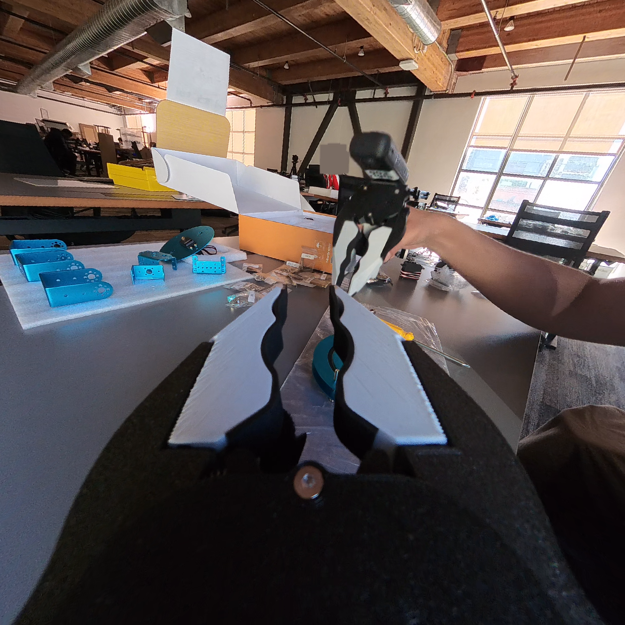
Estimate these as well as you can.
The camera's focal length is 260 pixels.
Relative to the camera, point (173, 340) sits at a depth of 0.31 meters.
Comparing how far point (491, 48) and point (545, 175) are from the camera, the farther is point (545, 175).
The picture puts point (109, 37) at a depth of 4.13 meters.
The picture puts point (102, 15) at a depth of 3.83 meters.
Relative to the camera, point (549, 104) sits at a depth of 4.46 meters.
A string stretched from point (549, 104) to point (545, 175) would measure 1.11 meters.
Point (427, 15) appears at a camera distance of 3.25 meters.
